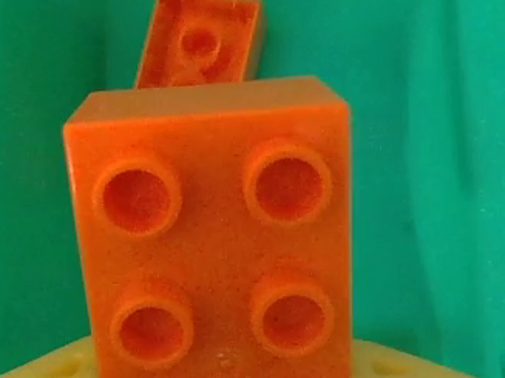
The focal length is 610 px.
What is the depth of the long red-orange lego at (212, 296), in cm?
7.0
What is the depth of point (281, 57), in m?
0.194
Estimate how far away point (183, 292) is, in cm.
6.8
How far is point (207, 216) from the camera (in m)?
0.066
